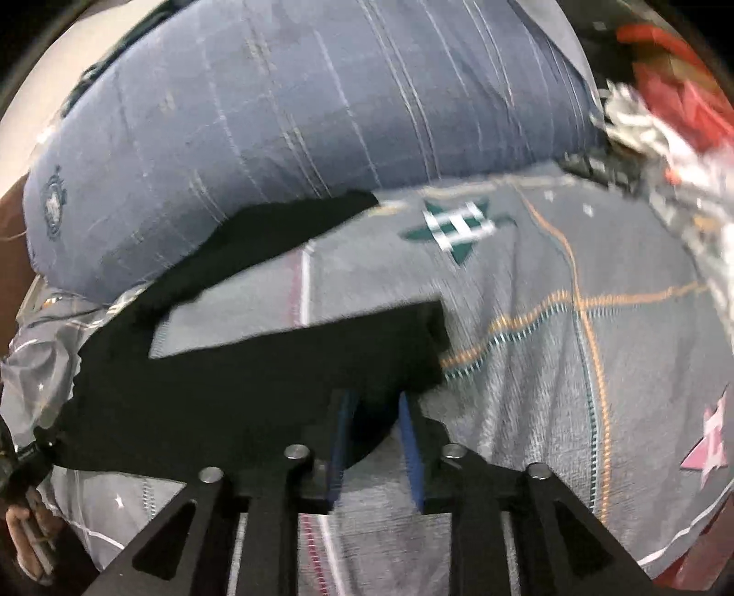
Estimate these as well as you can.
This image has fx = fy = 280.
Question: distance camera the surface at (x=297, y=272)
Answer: Roughly 10.1 inches.

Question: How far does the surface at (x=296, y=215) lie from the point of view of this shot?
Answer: Roughly 11.7 inches.

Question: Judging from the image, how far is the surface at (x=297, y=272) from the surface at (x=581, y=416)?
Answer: Roughly 9.9 inches.

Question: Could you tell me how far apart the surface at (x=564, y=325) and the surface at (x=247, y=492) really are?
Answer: Roughly 7.4 inches.

